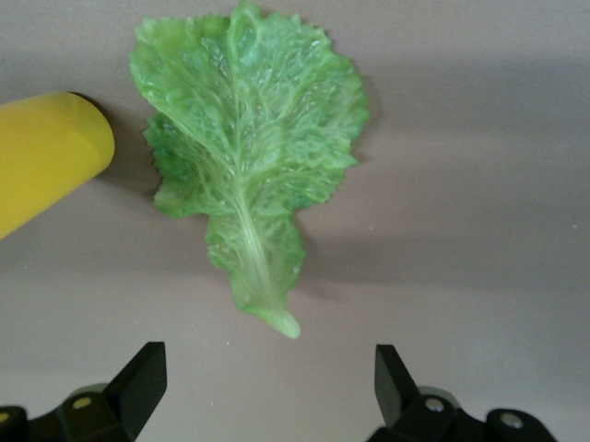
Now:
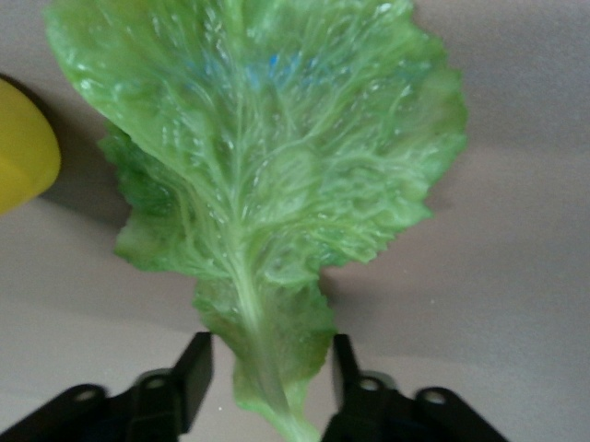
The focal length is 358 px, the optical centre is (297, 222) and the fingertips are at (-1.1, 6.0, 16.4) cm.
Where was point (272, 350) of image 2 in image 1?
[264, 266]
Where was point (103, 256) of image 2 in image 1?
[140, 219]
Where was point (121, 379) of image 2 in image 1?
[150, 326]
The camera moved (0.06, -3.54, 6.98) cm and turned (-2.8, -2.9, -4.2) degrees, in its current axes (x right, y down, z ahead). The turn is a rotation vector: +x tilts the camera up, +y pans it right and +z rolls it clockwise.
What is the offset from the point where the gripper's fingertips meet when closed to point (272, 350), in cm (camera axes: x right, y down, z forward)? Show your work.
Same point in image 1: (264, 266)
Lens distortion: small
With the camera's turn undone = (264, 266) rotated by (2.8, 2.9, 4.2) degrees = (280, 246)
Shift in y = 246 - 350 = -104 px
Pixels from centre = 246 - 222 = 24 px
Depth = (focal length * move down - pixels from centre * move ahead) / shift = (358 * (-3.54) - 24 * 6.98) / (-104) = (-1267.32 - 167.52) / (-104) = -1434.84 / (-104) = 13.8 cm
Right of the camera = (x - centre x) * depth / focal length = (272 - 297) * 13.8 / 358 = -1.0 cm
Down from the camera = (y - centre y) * depth / focal length = (350 - 222) * 13.8 / 358 = 4.9 cm
Offset = (right, down, depth) - fingertips = (-1.0, 4.9, 13.8) - (-1.1, 6.0, 16.4) = (0.1, -1.1, -2.6) cm
If I closed now, would that point be between the fingertips? maybe
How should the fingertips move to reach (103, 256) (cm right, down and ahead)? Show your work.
Same point in image 1: (140, 219)
Lens distortion: small
With the camera's turn undone = (140, 219) rotated by (2.8, 2.9, 4.2) degrees = (162, 191)
Shift in y = 191 - 256 = -65 px
Pixels from centre = 191 - 222 = -31 px
Depth = (focal length * move down - pixels from centre * move ahead) / shift = (358 * (-3.54) - (-31) * 6.98) / (-65) = (-1267.32 - (-216.38)) / (-65) = -1050.94 / (-65) = 16.2 cm
Right of the camera = (x - centre x) * depth / focal length = (103 - 297) * 16.2 / 358 = -8.8 cm
Down from the camera = (y - centre y) * depth / focal length = (256 - 222) * 16.2 / 358 = 1.5 cm
Offset = (right, down, depth) - fingertips = (-8.8, 1.5, 16.2) - (-1.1, 6.0, 16.4) = (-7.7, -4.5, -0.2) cm
If I closed now, would that point be between the fingertips? no
